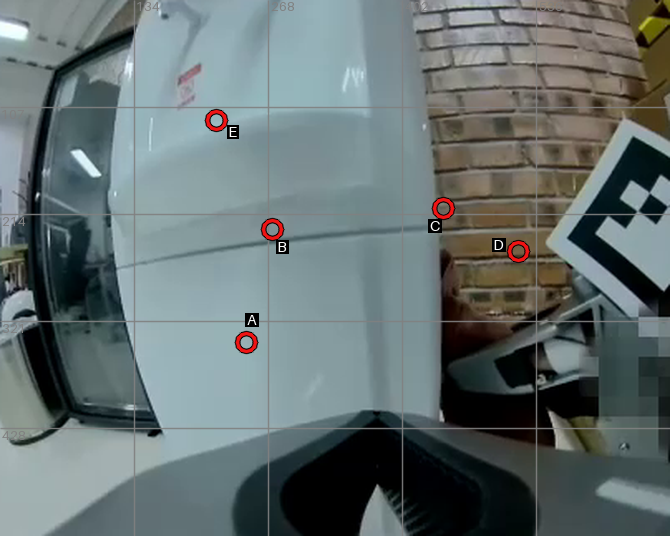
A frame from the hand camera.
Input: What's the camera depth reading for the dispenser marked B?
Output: 13.3 centimetres
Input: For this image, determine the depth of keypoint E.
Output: 18.3 centimetres
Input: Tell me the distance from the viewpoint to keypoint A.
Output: 15.3 centimetres
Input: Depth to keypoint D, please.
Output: 42.1 centimetres
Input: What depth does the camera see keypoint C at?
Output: 47.7 centimetres
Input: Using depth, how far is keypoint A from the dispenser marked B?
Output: 7.3 centimetres
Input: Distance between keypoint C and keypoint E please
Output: 43.1 centimetres
